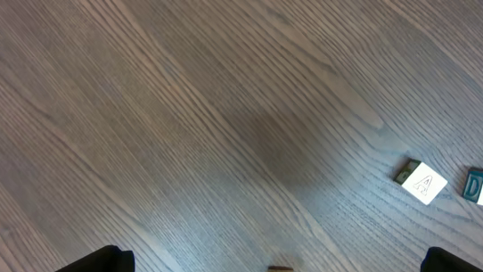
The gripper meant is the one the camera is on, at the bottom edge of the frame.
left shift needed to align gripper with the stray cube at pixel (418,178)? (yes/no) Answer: No
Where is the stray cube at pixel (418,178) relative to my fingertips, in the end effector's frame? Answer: Right 14.4 centimeters, down 6.2 centimeters and forward 16.6 centimeters
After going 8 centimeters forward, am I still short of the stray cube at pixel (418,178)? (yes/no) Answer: Yes
